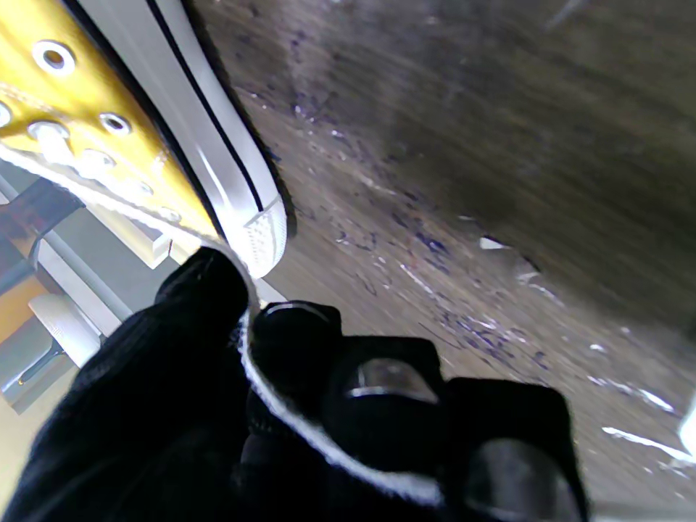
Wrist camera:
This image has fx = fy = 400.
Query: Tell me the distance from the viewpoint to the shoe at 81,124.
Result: About 4.3 in.
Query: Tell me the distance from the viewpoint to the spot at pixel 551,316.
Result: About 4.4 in.
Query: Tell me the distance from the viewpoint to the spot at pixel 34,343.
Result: About 17.2 in.
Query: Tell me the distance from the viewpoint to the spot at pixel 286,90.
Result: About 4.6 in.
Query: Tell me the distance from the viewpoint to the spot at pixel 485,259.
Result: About 4.5 in.
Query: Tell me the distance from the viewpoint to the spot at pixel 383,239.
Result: About 5.8 in.
